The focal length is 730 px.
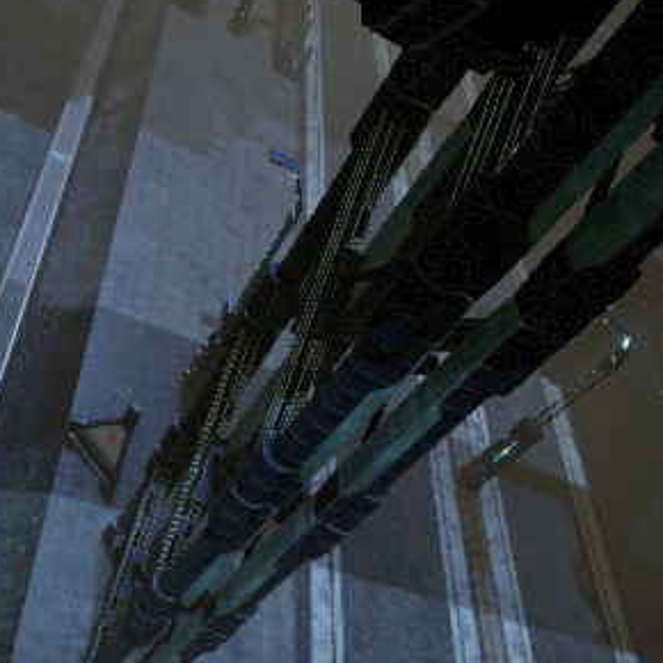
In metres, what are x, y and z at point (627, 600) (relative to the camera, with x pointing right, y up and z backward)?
(7.70, -7.09, -18.87)

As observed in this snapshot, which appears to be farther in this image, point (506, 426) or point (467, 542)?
point (506, 426)

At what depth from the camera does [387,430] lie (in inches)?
260

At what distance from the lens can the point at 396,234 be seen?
816 centimetres

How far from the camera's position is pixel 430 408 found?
6.12m

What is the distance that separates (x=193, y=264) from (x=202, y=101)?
25.4 feet

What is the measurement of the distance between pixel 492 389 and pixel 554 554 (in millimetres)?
14569

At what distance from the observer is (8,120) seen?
67.9ft

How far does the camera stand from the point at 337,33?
34.2m

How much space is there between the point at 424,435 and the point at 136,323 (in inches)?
449

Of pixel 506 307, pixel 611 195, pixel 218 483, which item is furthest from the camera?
pixel 218 483

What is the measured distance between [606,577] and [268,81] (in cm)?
1983

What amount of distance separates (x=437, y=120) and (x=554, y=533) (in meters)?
20.2

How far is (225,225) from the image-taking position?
20.8 metres

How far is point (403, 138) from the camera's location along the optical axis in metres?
7.46

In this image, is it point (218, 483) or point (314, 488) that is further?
point (314, 488)

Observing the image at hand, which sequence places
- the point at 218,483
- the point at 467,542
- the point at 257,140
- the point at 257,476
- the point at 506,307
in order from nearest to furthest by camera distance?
the point at 506,307 < the point at 257,476 < the point at 218,483 < the point at 467,542 < the point at 257,140

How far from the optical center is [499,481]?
64.3 feet

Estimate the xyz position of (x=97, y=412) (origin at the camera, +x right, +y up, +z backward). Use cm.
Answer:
(-470, -165, -1422)

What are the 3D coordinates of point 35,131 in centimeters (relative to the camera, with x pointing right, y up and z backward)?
(-823, 531, -2098)

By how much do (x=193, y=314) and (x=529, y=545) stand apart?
33.5ft

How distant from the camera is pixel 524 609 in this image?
55.2 feet
